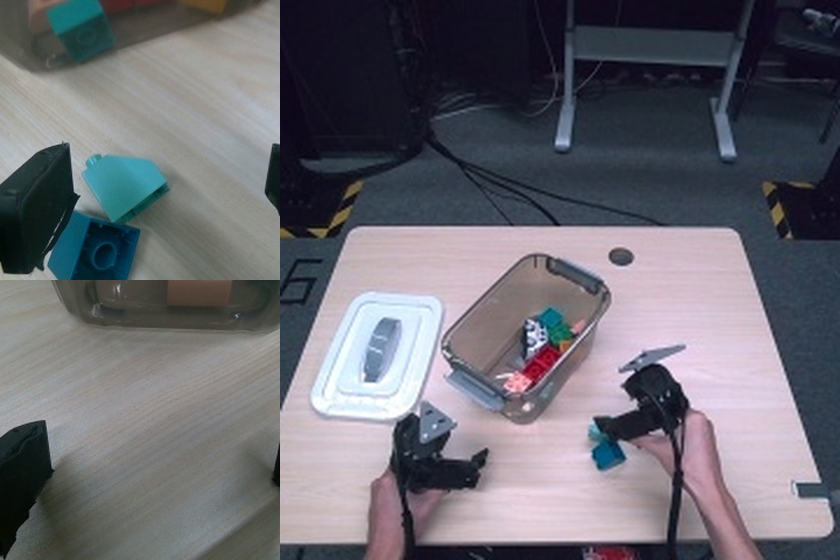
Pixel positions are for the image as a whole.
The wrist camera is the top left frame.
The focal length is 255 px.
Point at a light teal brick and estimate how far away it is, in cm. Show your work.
Pixel: (126, 186)
Edges: (97, 198), (150, 160)
Span in the image = √((150 − 97)² + (198 − 160)²) = 65 px
Actual span ≈ 3.1 cm
Distance from the camera = focal length × actual span ÷ span in the image = 255 × 3.1 ÷ 65 = 12.2 cm
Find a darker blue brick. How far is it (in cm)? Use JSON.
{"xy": [95, 250], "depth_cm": 12.1}
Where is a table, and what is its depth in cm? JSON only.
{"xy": [264, 88], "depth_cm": 15.8}
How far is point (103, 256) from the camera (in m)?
0.127
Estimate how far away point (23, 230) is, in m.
0.063
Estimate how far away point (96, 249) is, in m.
0.121
